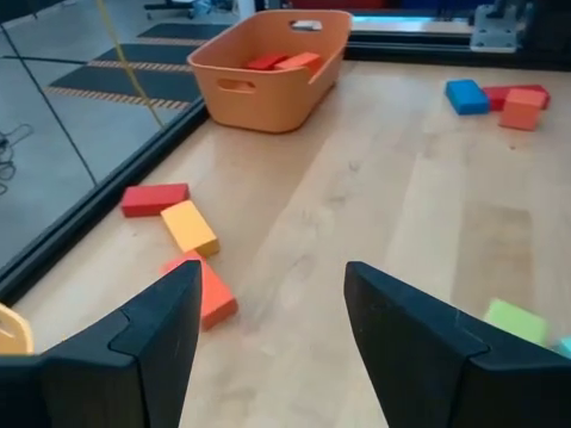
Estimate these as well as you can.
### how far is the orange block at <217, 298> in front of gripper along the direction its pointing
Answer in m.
Approximately 0.133 metres.

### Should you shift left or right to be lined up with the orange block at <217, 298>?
Going by the photo, left.

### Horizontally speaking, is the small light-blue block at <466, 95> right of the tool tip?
Yes.

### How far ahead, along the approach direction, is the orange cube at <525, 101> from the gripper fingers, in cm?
Roughly 29.4 centimetres.

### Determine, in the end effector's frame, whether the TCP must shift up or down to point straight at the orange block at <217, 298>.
The gripper should go down.

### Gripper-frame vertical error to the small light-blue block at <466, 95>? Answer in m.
It's 0.036 metres up.

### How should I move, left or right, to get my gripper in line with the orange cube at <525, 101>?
Right, no doubt.

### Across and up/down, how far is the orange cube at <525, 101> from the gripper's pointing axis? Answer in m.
Move the gripper 0.270 metres right and 0.033 metres up.

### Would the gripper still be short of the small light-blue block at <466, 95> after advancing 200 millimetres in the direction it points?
Yes.

